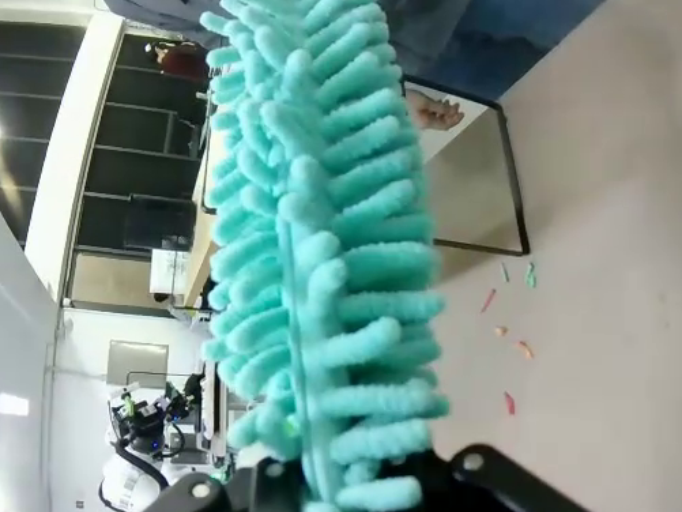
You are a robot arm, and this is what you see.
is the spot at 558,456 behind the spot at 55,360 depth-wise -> No.
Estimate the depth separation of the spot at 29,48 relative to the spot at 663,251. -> 3.62 meters farther.
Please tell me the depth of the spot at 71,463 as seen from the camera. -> It's about 3.90 meters away.
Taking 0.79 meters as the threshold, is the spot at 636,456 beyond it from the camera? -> No.
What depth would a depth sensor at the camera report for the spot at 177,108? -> About 4.56 meters.
